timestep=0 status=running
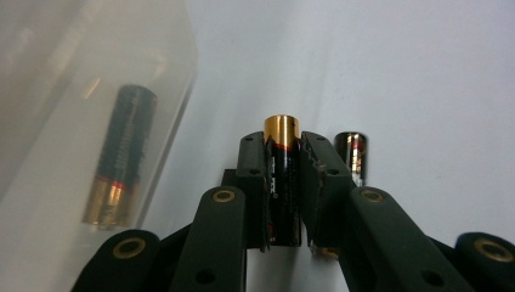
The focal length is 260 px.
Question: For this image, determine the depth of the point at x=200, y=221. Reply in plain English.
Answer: Maybe 61 mm.

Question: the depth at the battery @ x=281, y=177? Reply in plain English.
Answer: Roughly 92 mm from the viewpoint.

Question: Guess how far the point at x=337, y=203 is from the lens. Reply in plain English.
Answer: 73 mm from the camera.

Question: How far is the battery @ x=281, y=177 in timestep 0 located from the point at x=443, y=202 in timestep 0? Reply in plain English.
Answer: My estimate is 73 mm.

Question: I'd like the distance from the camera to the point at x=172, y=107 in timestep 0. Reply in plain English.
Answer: The depth is 132 mm.

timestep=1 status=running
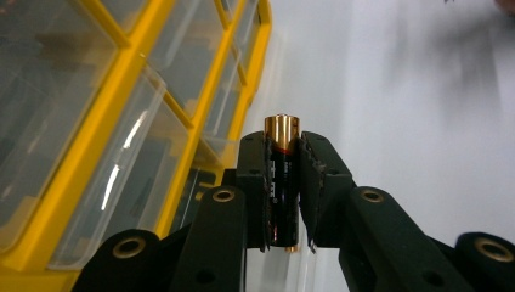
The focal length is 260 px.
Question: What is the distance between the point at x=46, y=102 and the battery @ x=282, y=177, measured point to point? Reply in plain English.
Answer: Straight line: 110 mm.

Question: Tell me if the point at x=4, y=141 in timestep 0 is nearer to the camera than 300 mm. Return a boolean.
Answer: True

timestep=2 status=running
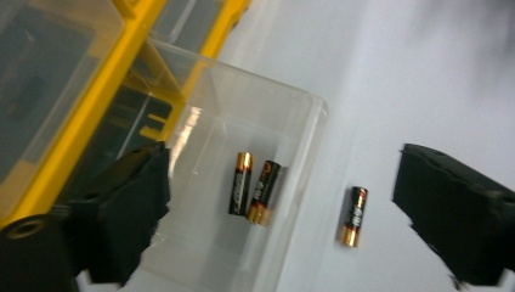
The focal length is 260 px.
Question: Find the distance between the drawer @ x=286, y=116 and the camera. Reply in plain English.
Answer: Approximately 194 mm.

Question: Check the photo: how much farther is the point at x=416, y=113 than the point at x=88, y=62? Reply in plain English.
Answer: It's 126 mm deeper.

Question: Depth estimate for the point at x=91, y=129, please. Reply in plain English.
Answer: 136 mm, roughly.

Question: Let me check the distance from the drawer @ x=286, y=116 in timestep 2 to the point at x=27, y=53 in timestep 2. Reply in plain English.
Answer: Around 145 mm, point to point.

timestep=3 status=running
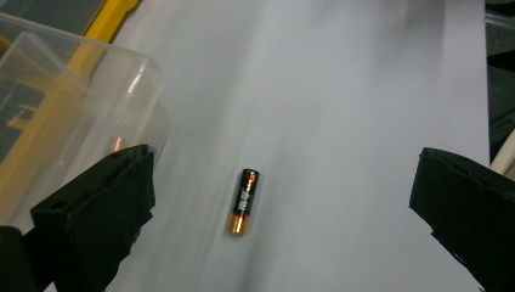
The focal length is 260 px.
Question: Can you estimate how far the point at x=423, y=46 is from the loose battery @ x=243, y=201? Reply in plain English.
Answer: Straight line: 237 mm.

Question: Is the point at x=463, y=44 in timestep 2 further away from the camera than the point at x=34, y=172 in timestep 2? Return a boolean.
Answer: True

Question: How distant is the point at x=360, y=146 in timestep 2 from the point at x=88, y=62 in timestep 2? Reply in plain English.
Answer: I get 218 mm.

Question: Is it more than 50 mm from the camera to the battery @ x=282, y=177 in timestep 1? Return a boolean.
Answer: True

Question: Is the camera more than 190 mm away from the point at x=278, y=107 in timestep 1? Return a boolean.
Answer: True

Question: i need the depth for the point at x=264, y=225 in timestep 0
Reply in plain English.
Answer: Estimated at 79 mm.

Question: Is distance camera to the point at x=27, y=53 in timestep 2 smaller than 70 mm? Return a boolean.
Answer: False

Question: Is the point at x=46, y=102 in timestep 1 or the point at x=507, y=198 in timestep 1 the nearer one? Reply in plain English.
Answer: The point at x=46, y=102 in timestep 1 is in front.

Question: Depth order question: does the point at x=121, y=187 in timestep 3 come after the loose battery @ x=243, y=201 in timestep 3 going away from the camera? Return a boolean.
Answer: False

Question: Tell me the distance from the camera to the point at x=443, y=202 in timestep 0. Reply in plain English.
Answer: 110 mm.

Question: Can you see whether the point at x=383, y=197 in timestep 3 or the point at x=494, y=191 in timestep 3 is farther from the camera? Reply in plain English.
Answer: The point at x=383, y=197 in timestep 3 is further away.

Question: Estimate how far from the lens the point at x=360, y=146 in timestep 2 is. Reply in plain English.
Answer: That's 246 mm.

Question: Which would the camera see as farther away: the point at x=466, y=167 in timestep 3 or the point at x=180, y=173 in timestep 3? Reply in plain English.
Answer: The point at x=180, y=173 in timestep 3 is more distant.

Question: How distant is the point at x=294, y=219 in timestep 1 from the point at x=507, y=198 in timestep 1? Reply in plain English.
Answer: 315 mm

